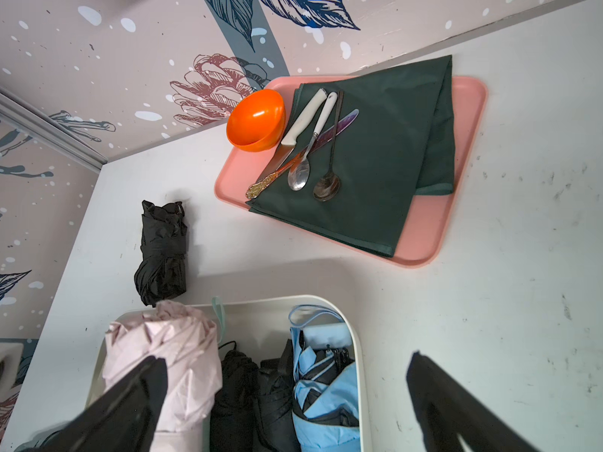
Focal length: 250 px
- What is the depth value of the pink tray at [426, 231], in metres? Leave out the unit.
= 0.32
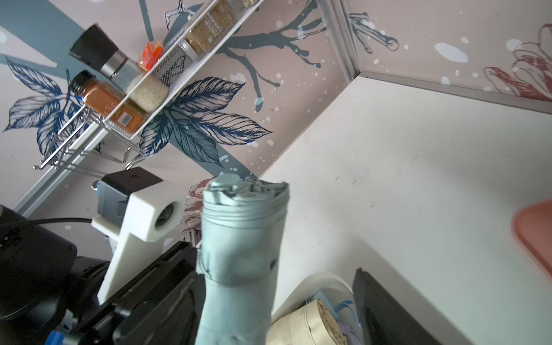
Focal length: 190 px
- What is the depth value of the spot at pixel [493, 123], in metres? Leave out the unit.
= 0.33
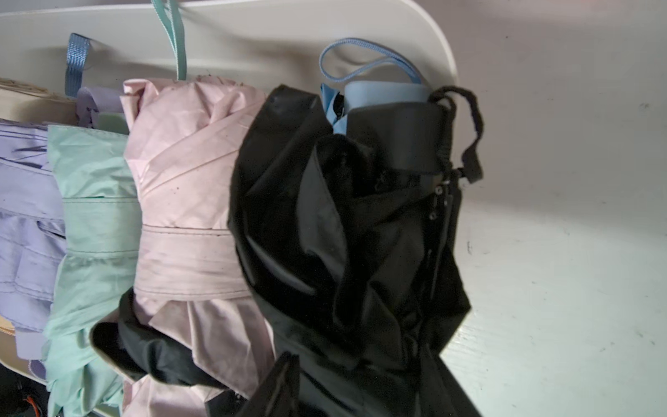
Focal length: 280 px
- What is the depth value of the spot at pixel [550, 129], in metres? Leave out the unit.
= 0.16
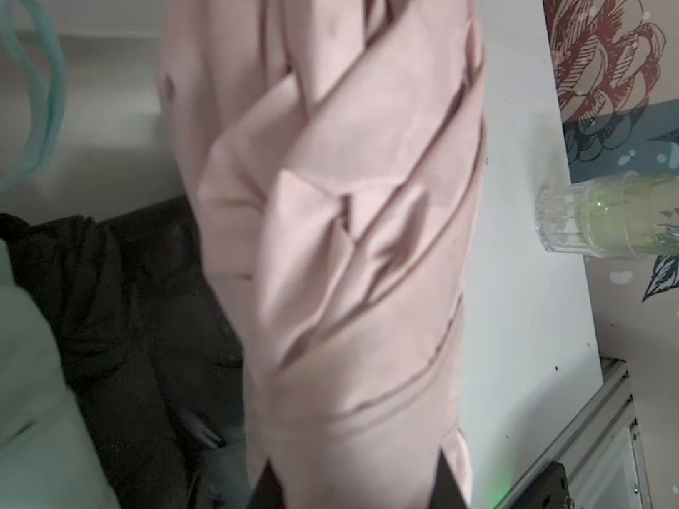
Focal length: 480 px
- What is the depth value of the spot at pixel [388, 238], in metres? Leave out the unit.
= 0.07
